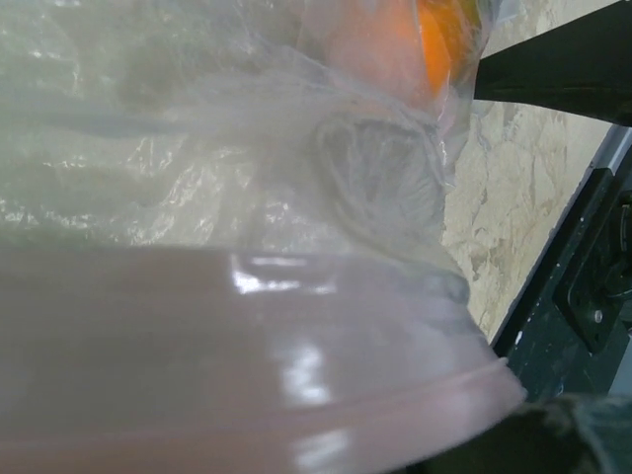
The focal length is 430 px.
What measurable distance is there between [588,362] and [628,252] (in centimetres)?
9.0

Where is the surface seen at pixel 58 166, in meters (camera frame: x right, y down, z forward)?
(-0.092, -0.025, 0.147)

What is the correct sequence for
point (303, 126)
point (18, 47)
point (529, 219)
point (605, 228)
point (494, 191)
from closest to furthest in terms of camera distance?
point (18, 47), point (303, 126), point (494, 191), point (529, 219), point (605, 228)

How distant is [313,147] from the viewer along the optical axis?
0.641 feet

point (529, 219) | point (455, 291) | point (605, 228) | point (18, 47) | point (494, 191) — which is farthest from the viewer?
point (605, 228)

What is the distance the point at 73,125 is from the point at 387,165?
0.140m

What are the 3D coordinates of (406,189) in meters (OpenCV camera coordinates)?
(0.046, -0.025, 0.223)

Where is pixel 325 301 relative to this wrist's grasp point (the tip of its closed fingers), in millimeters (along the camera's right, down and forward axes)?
(20, 5, 52)

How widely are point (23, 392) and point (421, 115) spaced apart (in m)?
0.202

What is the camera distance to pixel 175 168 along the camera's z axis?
169 millimetres

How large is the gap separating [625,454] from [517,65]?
18.5cm

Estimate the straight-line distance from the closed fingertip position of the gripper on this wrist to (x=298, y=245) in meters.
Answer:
0.052

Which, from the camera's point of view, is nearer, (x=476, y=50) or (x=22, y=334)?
(x=22, y=334)

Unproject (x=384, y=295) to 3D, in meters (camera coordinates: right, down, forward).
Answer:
(0.035, 0.030, 0.221)

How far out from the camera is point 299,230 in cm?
19.5

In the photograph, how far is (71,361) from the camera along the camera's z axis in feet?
0.466

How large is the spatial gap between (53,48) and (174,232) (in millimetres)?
77

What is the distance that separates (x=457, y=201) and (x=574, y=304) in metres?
0.133

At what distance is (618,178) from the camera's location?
0.357 m

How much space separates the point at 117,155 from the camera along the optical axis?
0.157 meters

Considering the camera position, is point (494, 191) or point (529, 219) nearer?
point (494, 191)

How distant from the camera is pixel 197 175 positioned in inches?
6.82

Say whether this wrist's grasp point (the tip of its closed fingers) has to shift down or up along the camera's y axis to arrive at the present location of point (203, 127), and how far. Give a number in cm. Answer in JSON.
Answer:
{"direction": "up", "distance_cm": 7.1}

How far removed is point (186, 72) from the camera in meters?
0.171

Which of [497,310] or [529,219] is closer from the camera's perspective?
[497,310]

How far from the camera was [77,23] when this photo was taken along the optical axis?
0.146m

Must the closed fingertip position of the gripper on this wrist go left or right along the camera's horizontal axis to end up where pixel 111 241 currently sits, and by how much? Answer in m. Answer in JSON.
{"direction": "left", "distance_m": 0.062}
